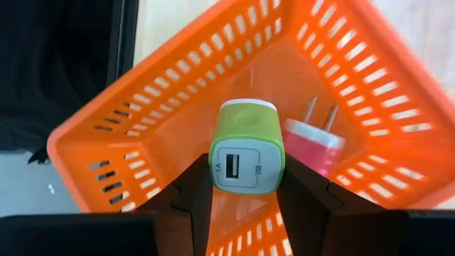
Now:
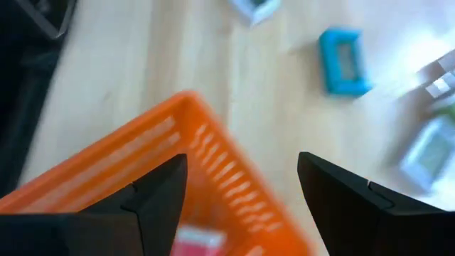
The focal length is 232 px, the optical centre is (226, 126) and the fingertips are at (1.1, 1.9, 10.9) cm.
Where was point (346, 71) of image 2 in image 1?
out of view
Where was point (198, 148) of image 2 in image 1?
[310, 33]
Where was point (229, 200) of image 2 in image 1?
[346, 99]
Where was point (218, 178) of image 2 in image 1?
[333, 72]
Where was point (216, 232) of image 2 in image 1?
[333, 135]
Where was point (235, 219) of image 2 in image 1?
[352, 121]
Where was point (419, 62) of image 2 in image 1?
out of view
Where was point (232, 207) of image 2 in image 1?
[349, 107]
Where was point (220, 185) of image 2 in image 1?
[336, 81]
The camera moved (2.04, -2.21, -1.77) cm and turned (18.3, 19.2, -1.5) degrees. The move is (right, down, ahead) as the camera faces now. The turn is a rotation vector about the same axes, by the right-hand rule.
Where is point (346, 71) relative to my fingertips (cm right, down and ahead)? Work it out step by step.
Match in image 1: out of view, so can't triangulate
Depth ≈ 21.2 cm
Right of the camera ≈ 11.1 cm
Down from the camera ≈ -5.1 cm
From the fingertips = (right, down, depth) − fingertips = (11.1, -5.1, 21.2) − (1.1, 1.9, 10.9) = (10.0, -7.0, 10.3) cm
Between the fingers? no
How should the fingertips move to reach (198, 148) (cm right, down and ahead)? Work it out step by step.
Match in image 1: (310, 33)
Lens distortion: small
Corrected for the turn = (310, 33) rotated by (-18.3, -19.2, 1.5) degrees = (227, 116)
Parallax in y = 116 − 148 = -32 px
Pixels from centre = 116 − 126 = -10 px
Depth = (focal length × move down − pixels from centre × move ahead) ÷ parallax = (232 × (-2.21) − (-10) × (-1.77)) ÷ (-32) = (-512.72 − 17.7) ÷ (-32) = -530.42 ÷ (-32) = 16.6 cm
Right of the camera = (x − centre x) × depth ÷ focal length = (198 − 226) × 16.6 ÷ 232 = -2.0 cm
Down from the camera = (y − centre y) × depth ÷ focal length = (148 − 126) × 16.6 ÷ 232 = 1.6 cm
From the fingertips = (right, down, depth) − fingertips = (-2.0, 1.6, 16.6) − (1.1, 1.9, 10.9) = (-3.1, -0.3, 5.7) cm
Between the fingers? no
